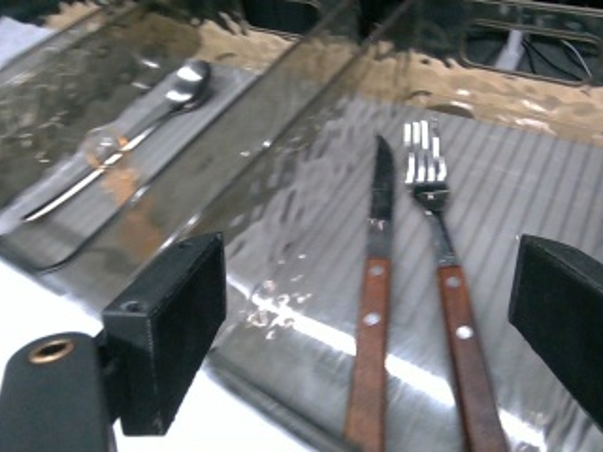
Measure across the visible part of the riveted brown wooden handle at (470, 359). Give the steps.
Real size: about 1.4 cm
Opposite edges: (452, 364), (483, 356)
Apparent size = sqrt((483 - 452)^2 + (364 - 356)^2) = 32 px
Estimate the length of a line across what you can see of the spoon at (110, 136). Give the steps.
Real size: about 2.7 cm
Opposite edges: (103, 126), (123, 153)
Apparent size = sqrt((123 - 103)^2 + (153 - 126)^2) = 34 px
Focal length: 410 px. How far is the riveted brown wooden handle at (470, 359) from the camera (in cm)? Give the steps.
Distance = focal length * real size / apparent size = 410 * 1.4 / 32 = 17.9 cm
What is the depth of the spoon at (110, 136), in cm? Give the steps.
Distance = focal length * real size / apparent size = 410 * 2.7 / 34 = 32.6 cm
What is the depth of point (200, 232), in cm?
16.5
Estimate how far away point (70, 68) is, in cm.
29.7
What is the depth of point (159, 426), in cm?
6.8
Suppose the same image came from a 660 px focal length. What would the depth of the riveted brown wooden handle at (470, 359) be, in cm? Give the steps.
Distance = focal length * real size / apparent size = 660 * 1.4 / 32 = 28.9 cm
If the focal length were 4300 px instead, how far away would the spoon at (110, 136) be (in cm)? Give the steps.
Distance = focal length * real size / apparent size = 4300 * 2.7 / 34 = 341.5 cm
